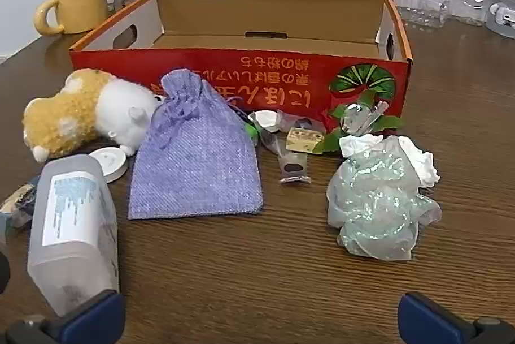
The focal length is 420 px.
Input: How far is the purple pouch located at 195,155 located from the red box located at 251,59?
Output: 109 mm.
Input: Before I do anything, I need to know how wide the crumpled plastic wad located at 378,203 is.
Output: 59 mm.
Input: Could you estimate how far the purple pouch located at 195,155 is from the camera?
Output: 304 mm.
